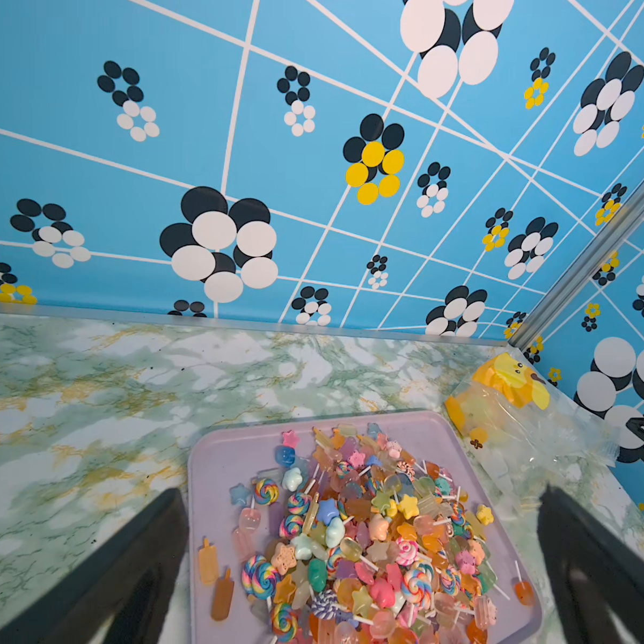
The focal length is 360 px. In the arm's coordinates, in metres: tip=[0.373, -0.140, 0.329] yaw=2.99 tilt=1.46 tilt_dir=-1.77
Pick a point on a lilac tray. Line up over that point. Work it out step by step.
Lilac tray: pixel (232, 454)
Spot straight below the gripper: below the picture
Error right in the picture ≈ -0.017 m
Error up in the picture ≈ 0.204 m
Picture right, in the arm's axes = (cos(yaw), sin(yaw)) = (cos(2.99), sin(2.99)) = (-0.989, 0.151)
Picture up, in the arm's axes = (-sin(yaw), cos(yaw)) = (-0.151, -0.989)
Move = error right * picture right + error up * picture up = -0.017 * (-0.989, 0.151) + 0.204 * (-0.151, -0.989) = (-0.014, -0.204) m
Goal = tip + move = (0.373, -0.140) + (-0.014, -0.204) = (0.359, -0.344) m
Length of the move = sqrt((-0.014)^2 + (-0.204)^2) = 0.204 m
Already lined up (within 0.02 m)? 0.204 >= 0.02, so no
